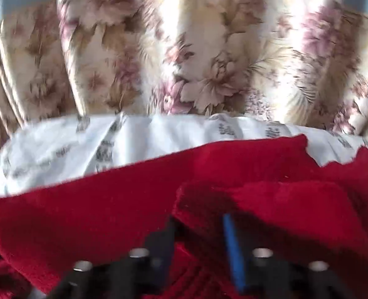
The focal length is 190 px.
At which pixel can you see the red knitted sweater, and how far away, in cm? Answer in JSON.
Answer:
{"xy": [292, 212], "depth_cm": 10.9}

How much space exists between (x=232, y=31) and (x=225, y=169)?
0.998ft

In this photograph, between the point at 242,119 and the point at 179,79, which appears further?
the point at 179,79

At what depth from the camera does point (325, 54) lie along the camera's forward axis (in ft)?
0.778

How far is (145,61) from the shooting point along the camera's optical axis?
394 mm

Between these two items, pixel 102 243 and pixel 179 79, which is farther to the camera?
pixel 179 79

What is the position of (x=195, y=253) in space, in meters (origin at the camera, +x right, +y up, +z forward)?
(0.006, -0.063, 0.103)

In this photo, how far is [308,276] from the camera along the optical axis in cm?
5.3

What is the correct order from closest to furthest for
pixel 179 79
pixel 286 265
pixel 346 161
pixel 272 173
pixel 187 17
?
pixel 286 265
pixel 272 173
pixel 346 161
pixel 187 17
pixel 179 79

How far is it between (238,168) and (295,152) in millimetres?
63

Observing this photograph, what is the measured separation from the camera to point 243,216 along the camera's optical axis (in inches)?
4.34

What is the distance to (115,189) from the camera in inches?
5.88

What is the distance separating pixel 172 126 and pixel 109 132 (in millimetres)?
81

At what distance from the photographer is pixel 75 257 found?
0.101 meters

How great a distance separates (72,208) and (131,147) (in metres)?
0.096

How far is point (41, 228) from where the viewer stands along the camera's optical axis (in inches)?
4.42

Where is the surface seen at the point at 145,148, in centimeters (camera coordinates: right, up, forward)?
(-4.2, 0.2, 20.6)

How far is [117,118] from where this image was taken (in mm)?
250
